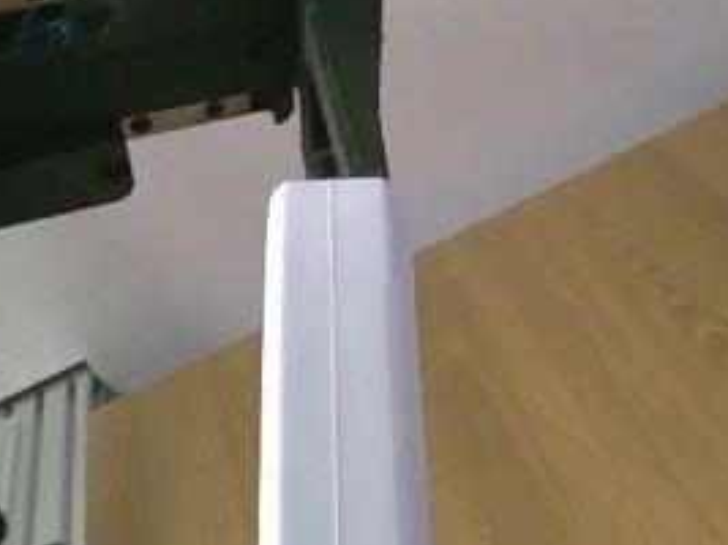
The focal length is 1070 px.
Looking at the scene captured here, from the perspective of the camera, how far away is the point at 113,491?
2.415 feet

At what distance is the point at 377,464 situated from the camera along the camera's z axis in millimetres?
75

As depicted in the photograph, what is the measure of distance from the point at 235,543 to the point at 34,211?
41.4cm

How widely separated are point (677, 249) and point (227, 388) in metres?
0.332

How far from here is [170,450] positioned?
749 mm

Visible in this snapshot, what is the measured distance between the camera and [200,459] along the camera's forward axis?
0.726m

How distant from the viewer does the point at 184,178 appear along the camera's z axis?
0.826 m

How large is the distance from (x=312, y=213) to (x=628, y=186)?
0.726 m

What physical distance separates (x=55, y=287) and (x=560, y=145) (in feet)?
1.390

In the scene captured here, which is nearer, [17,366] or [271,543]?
[271,543]

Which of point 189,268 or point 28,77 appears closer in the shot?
point 28,77

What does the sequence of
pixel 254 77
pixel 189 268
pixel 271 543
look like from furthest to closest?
pixel 189 268 > pixel 254 77 > pixel 271 543

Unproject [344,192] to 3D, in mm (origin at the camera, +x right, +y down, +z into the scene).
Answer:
(-2, -7, 91)

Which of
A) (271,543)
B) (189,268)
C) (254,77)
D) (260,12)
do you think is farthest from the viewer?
(189,268)

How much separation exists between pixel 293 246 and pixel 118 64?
18.5 centimetres

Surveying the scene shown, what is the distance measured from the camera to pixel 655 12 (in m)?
0.843

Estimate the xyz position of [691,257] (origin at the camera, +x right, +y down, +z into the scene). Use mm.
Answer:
(211, -10, 691)

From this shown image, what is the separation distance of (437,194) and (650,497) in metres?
0.383

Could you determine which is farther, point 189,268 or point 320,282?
point 189,268

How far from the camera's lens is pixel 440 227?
0.887 metres

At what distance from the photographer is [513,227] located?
0.802 meters

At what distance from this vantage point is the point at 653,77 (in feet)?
2.843

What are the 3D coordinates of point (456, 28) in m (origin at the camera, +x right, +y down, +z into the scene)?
(0.070, -0.186, 0.816)
